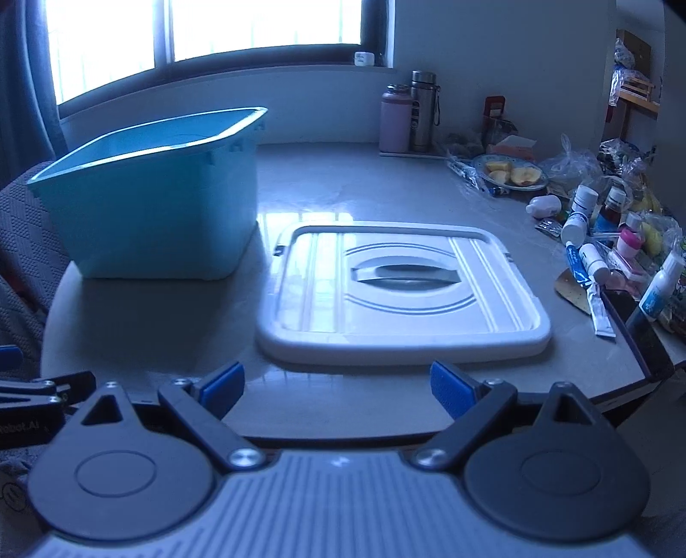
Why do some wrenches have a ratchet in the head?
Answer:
So you can keep turning a fastener by swinging the handle back and forth without taking the wrench off.
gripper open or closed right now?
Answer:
It's open, with the blue-tipped fingers spread wide apart.
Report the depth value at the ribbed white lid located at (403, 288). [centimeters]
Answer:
about 35.3 cm
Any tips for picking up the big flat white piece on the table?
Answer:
Grab it by the handle in the middle and lift it slowly, keeping it level.
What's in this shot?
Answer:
A gripper with blue fingertips faces a table by a window, with a teal bin, its white lid lying flat, and bottles, food and other clutter on the right.
